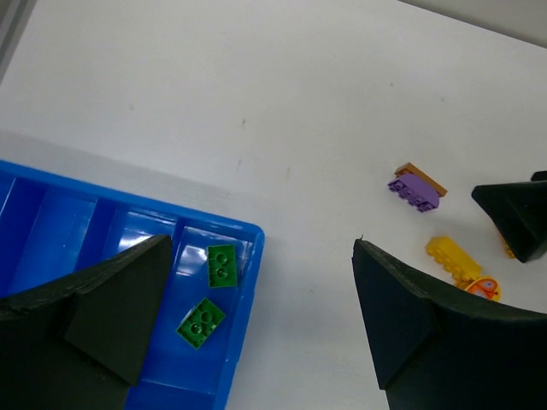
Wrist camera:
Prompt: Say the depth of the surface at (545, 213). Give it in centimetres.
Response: 24.7

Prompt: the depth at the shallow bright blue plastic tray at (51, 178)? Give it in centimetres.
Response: 31.2

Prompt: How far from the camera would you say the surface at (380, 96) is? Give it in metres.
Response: 0.479

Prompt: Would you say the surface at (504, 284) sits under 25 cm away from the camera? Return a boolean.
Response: False

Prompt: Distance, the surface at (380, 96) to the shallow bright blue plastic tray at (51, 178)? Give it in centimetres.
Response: 42.0

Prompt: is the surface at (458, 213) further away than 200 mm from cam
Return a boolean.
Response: True

